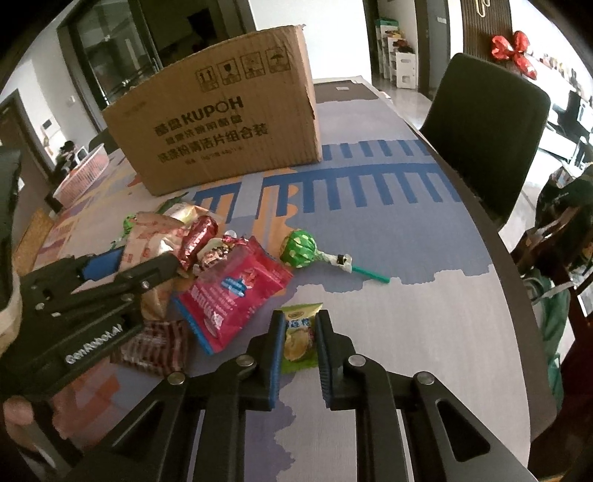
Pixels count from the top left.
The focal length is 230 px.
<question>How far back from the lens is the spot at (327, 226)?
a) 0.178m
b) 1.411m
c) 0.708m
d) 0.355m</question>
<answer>a) 0.178m</answer>
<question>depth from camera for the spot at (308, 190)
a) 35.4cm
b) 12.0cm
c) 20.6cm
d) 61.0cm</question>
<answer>c) 20.6cm</answer>
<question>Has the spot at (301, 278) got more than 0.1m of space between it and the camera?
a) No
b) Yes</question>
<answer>b) Yes</answer>
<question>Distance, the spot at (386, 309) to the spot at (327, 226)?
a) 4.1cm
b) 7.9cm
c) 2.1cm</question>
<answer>b) 7.9cm</answer>
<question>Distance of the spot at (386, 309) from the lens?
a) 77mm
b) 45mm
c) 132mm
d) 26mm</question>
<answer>c) 132mm</answer>
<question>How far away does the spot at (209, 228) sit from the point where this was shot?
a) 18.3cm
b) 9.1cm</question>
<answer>a) 18.3cm</answer>
